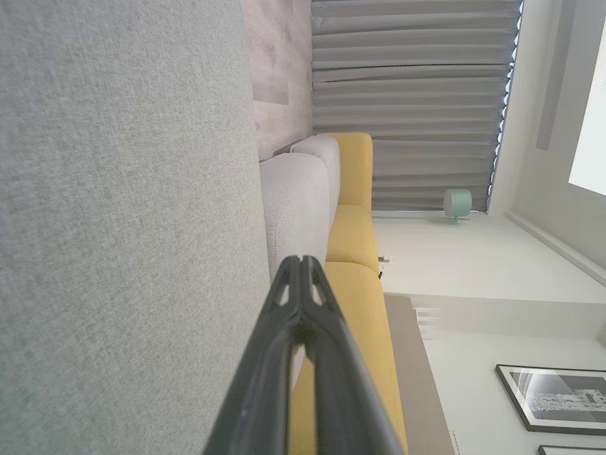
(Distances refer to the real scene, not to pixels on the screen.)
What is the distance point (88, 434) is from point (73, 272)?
3.08 inches

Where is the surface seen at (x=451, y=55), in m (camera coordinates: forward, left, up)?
(3.126, -1.489, 1.726)

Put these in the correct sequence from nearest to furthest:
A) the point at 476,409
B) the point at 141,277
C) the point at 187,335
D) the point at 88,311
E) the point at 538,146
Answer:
the point at 88,311 < the point at 141,277 < the point at 187,335 < the point at 476,409 < the point at 538,146

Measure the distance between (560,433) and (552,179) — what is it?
238.1cm

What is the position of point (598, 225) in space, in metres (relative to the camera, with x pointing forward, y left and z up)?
(2.308, -2.267, 0.019)

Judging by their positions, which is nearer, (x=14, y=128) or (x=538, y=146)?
(x=14, y=128)

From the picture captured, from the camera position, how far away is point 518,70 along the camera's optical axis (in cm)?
303.2

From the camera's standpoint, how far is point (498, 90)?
3.164 m

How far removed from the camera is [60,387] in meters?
0.122

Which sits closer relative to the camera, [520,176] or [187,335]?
[187,335]

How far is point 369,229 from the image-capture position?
230.9 cm

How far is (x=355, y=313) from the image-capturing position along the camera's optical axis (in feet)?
4.249

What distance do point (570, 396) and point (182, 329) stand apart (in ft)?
6.882

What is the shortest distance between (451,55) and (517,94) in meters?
0.773

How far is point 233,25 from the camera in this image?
327mm

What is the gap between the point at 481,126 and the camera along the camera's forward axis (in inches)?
129.75

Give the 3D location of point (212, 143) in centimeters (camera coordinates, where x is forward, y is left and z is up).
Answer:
(25.9, 7.6, 7.0)

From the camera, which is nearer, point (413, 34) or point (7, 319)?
point (7, 319)

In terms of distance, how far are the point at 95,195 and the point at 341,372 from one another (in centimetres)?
14.0

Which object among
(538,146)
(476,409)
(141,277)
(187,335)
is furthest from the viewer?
(538,146)

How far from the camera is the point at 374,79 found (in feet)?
10.841

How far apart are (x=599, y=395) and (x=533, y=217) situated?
204.6cm

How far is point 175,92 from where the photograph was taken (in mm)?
207
